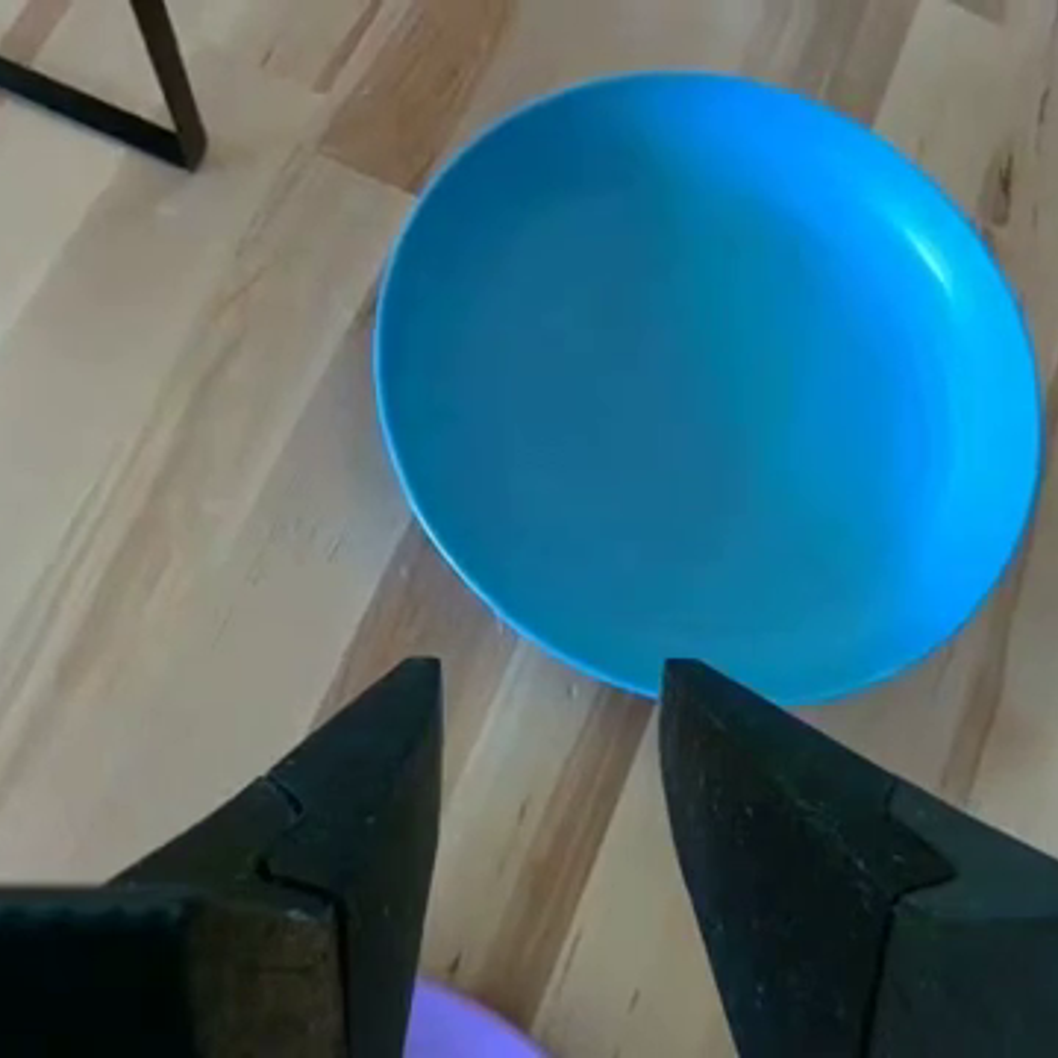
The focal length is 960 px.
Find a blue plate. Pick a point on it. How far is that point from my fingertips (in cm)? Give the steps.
Where the fingertips would meet: at (564, 704), depth ≈ 11.0 cm
Blue plate: at (700, 357), depth ≈ 30.5 cm
Ahead = object depth - fingertip depth = 30.5 - 11.0 = 19.5 cm
Right of the fingertips ≈ 6.2 cm
Down from the fingertips ≈ -7.7 cm
Total distance = √(ahead² + right² + down²) = √(19.5² + 6.2² + (-7.7)²) = 21.9 cm
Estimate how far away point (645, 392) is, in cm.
29.9
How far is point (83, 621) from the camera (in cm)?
26.7
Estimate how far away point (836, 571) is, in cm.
28.7
